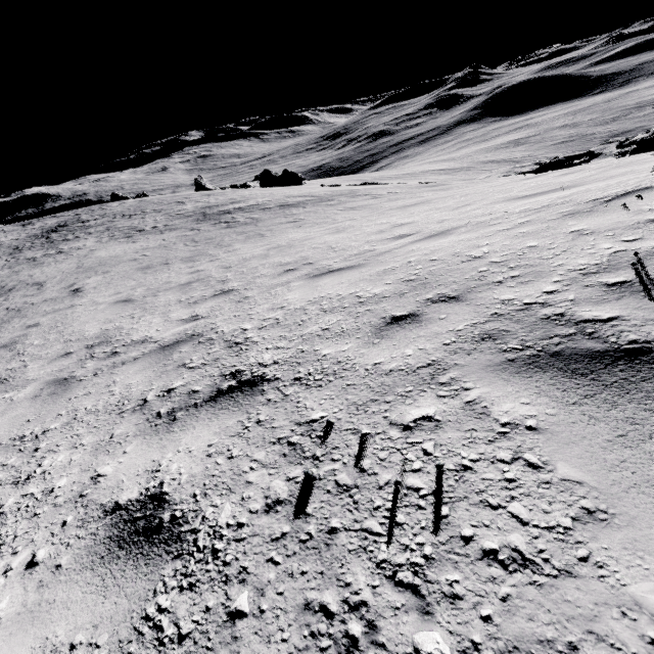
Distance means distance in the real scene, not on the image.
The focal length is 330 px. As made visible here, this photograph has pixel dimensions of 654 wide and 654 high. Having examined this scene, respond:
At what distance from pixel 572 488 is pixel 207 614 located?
4.23 ft

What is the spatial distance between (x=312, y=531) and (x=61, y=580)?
1.23 m

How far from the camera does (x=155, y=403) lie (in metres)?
2.86

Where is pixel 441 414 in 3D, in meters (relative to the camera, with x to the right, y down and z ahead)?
(0.54, 0.41, 1.54)

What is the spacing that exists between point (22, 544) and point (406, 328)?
2627 mm

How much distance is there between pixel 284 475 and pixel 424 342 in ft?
3.88

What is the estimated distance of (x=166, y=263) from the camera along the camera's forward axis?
1171 cm

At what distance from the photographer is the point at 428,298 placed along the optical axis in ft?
8.86

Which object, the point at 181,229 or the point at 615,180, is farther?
the point at 181,229

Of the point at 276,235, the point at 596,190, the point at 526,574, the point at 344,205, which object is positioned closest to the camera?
the point at 526,574

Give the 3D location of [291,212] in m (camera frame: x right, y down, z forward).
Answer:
(-1.77, -5.77, 16.42)

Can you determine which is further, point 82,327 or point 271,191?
point 271,191

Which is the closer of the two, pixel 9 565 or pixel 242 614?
pixel 242 614

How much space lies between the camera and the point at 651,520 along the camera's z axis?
911mm

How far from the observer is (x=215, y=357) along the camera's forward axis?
3.34m

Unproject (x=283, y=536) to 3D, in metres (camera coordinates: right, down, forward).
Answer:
(-0.17, 0.82, 1.28)

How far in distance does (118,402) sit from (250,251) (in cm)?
700

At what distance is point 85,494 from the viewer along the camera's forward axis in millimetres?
2023

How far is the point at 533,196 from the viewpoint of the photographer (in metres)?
5.83

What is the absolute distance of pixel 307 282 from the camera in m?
5.05

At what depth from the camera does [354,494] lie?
1330 millimetres

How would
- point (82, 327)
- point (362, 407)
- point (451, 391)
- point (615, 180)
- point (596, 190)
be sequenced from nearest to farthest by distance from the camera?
point (451, 391) → point (362, 407) → point (596, 190) → point (615, 180) → point (82, 327)

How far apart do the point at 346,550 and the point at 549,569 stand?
604mm
